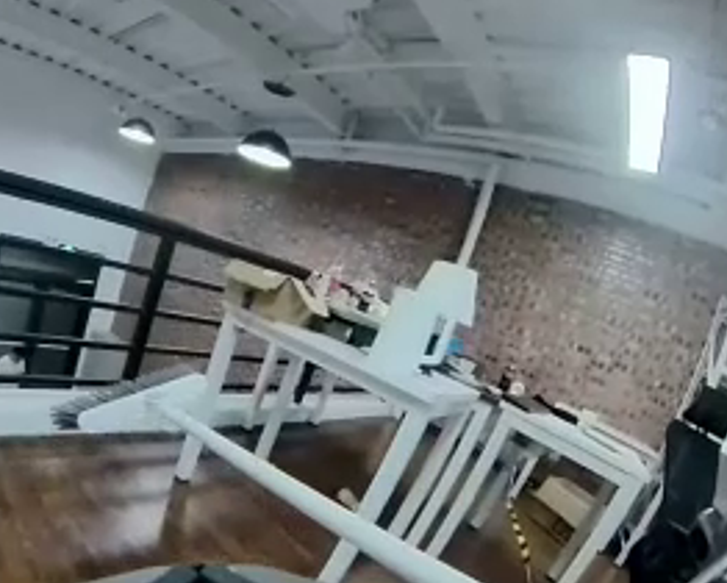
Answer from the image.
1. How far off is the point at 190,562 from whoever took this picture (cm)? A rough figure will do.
I'd estimate 103 cm.
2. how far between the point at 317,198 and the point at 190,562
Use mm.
About 4588 mm apart.
